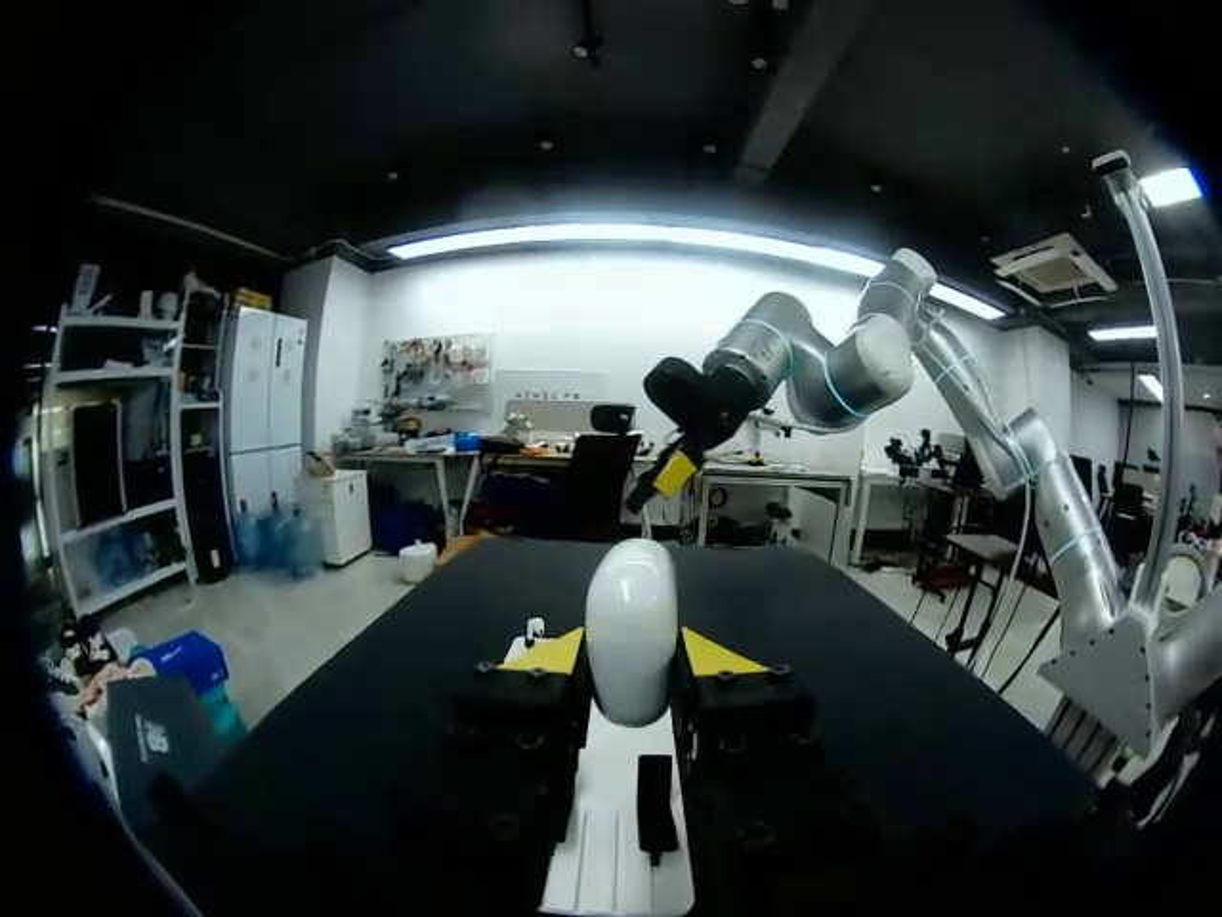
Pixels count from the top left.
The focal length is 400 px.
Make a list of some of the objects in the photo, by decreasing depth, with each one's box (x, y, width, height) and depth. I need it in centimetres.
1. tool pegboard: [382, 332, 113, 79]; 311.4 cm
2. blue plastic bin: [454, 432, 27, 21]; 278.7 cm
3. black office chair: [540, 434, 100, 109]; 234.9 cm
4. white bucket: [399, 543, 38, 40]; 217.9 cm
5. white cabinet: [296, 470, 76, 95]; 210.7 cm
6. large water bottle: [290, 504, 33, 75]; 191.5 cm

